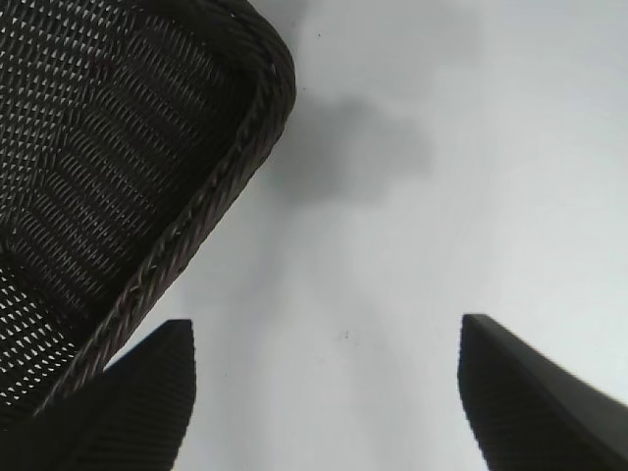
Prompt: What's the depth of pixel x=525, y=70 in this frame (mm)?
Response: About 289 mm.

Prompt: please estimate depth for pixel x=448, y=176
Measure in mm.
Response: About 298 mm.

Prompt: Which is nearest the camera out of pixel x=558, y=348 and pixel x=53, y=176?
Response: Pixel x=558, y=348.

